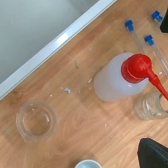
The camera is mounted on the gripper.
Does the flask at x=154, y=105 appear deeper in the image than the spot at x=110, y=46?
no

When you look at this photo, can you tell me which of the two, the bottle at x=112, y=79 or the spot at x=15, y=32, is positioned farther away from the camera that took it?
spot at x=15, y=32

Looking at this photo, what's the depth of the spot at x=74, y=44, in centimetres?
47.6

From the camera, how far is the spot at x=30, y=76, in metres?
0.453

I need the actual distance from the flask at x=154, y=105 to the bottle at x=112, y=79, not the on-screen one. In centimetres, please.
8.6

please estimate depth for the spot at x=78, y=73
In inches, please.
18.5

